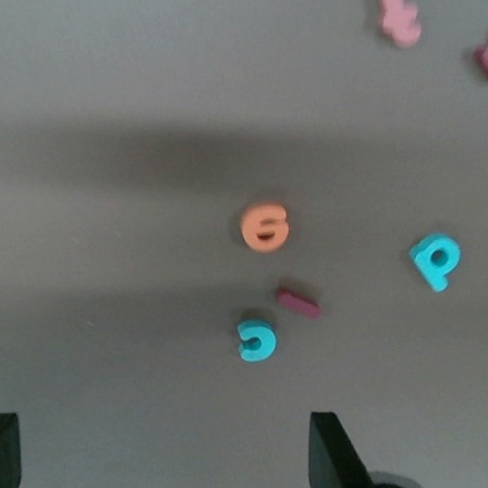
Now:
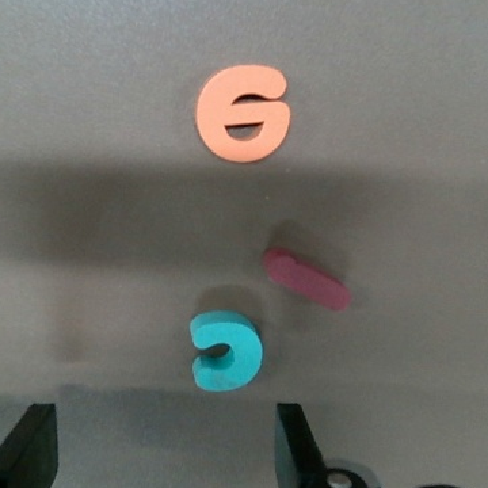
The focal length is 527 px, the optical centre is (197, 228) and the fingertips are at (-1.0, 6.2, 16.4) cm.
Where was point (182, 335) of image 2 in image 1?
[233, 332]
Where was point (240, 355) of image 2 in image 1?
[265, 343]
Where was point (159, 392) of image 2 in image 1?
[220, 361]
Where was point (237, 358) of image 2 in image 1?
[263, 344]
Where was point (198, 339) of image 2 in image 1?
[243, 335]
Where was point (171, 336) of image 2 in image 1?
[227, 332]
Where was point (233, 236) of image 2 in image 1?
[260, 283]
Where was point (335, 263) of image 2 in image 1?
[313, 294]
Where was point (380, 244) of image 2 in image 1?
[336, 284]
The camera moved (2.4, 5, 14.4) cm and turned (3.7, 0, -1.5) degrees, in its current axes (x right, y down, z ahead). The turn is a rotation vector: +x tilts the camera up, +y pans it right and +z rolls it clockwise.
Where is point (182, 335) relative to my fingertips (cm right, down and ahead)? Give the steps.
In image 1: (233, 332)
Lens distortion: small
Without the rotation = (233, 332) rotated by (-3.7, 0, 1.5) degrees = (230, 369)
Disparity in x = 230 − 182 = 48 px
Pixels from centre = 230 − 197 = 33 px
Depth = (focal length × move right − pixels from centre × move ahead) / disparity = (527 × 2.4 − 33 × 14.4) / 48 = (1264.8 − 475.2) / 48 = 789.6 / 48 = 16.4 cm
Right of the camera = (x − centre x) × depth / focal length = (182 − 197) × 16.4 / 527 = -0.5 cm
Down from the camera = (y − centre y) × depth / focal length = (335 − 228) × 16.4 / 527 = 3.3 cm
From the fingertips = (right, down, depth) − fingertips = (-0.5, 3.3, 16.4) − (-1.0, 6.2, 16.4) = (0.5, -2.9, 0.0) cm
Is that point where the fingertips would close? no
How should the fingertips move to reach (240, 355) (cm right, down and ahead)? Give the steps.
In image 1: (265, 343)
Lens distortion: small
Without the rotation = (265, 343) rotated by (-3.7, 0, 1.5) degrees = (263, 381)
Disparity in y = 381 − 355 = 26 px
Pixels from centre = 381 − 228 = 153 px
Depth = (focal length × move down − pixels from centre × move ahead) / disparity = (527 × 5 − 153 × 14.4) / 26 = (2635 − 2203.2) / 26 = 431.8 / 26 = 16.6 cm
Right of the camera = (x − centre x) × depth / focal length = (240 − 197) × 16.6 / 527 = 1.4 cm
Down from the camera = (y − centre y) × depth / focal length = (355 − 228) × 16.6 / 527 = 4.0 cm
From the fingertips = (right, down, depth) − fingertips = (1.4, 4.0, 16.6) − (-1.0, 6.2, 16.4) = (2.4, -2.2, 0.2) cm
Is that point where the fingertips would close? no
